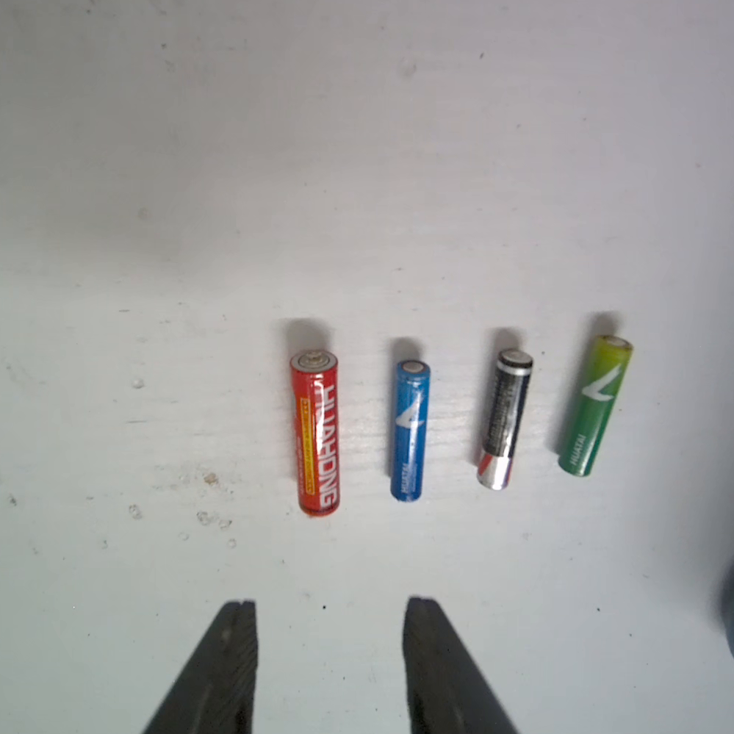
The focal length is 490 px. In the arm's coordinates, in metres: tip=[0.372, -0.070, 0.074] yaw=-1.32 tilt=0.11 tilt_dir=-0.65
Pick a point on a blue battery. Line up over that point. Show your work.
Blue battery: at (413, 373)
Going straight down, the gripper lands at: (321, 457)
Gap right in the picture ≈ 0.026 m
Gap up in the picture ≈ 0.021 m
Picture right, in the arm's axes = (cos(yaw), sin(yaw)) = (cos(-1.32), sin(-1.32)) = (0.248, -0.969)
Picture up, in the arm's axes = (-sin(yaw), cos(yaw)) = (0.969, 0.248)
Move = gap right × picture right + gap up × picture up = 0.026 × (0.248, -0.969) + 0.021 × (0.969, 0.248) = (0.027, -0.020) m
Target = tip + move = (0.372, -0.070) + (0.027, -0.020) = (0.399, -0.090) m
Distance to move = √(0.027² + (-0.020)²) = 0.034 m
Lined up already (within 0.02 m)? 0.034 ≥ 0.02, so no
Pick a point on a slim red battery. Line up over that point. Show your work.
Slim red battery: at (315, 364)
Going straight down, the gripper lands at: (321, 457)
Gap right in the picture ≈ -0.002 m
Gap up in the picture ≈ 0.026 m
Picture right, in the arm's axes = (cos(yaw), sin(yaw)) = (cos(-1.32), sin(-1.32)) = (0.248, -0.969)
Picture up, in the arm's axes = (-sin(yaw), cos(yaw)) = (0.969, 0.248)
Move = gap right × picture right + gap up × picture up = -0.002 × (0.248, -0.969) + 0.026 × (0.969, 0.248) = (0.025, 0.008) m
Target = tip + move = (0.372, -0.070) + (0.025, 0.008) = (0.397, -0.062) m
Distance to move = √(0.025² + 0.008²) = 0.026 m
Lined up already (within 0.02 m)? 0.026 ≥ 0.02, so no
